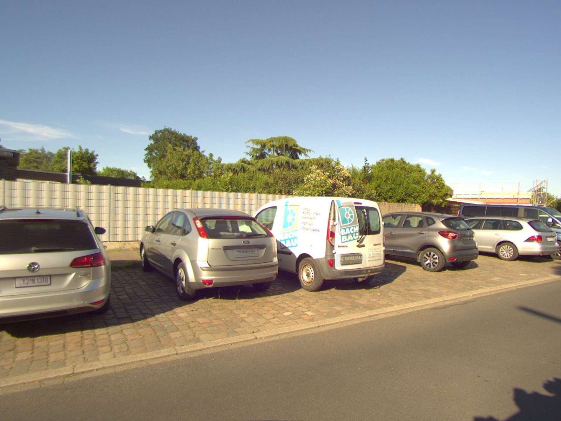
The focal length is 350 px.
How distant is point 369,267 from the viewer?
6923 mm

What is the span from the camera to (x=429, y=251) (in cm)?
955

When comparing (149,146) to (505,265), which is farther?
(149,146)

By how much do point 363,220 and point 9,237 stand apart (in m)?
5.56

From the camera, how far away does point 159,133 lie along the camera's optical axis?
7490 centimetres

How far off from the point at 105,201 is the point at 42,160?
202ft

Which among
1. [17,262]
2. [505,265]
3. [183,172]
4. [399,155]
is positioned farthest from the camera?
[183,172]

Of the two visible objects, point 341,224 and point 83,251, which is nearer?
point 83,251

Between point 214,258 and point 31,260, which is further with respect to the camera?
point 214,258

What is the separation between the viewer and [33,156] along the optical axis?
189 feet

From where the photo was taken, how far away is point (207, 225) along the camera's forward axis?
222 inches

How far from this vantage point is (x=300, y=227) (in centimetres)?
693

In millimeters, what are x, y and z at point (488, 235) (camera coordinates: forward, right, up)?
(12736, 7586, -869)

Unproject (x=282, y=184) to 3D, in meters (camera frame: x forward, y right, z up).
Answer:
(16.86, 0.08, 1.20)

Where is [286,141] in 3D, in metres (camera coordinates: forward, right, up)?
(21.46, 0.37, 4.10)

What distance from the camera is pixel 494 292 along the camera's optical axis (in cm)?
697

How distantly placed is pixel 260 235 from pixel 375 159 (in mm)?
16017

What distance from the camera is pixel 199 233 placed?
5662 millimetres

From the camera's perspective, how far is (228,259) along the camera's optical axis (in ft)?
18.1

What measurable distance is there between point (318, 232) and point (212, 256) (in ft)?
6.95

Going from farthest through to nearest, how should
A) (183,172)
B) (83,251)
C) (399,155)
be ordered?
(183,172)
(399,155)
(83,251)

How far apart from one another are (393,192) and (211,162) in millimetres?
10329

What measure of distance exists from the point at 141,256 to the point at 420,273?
6637mm
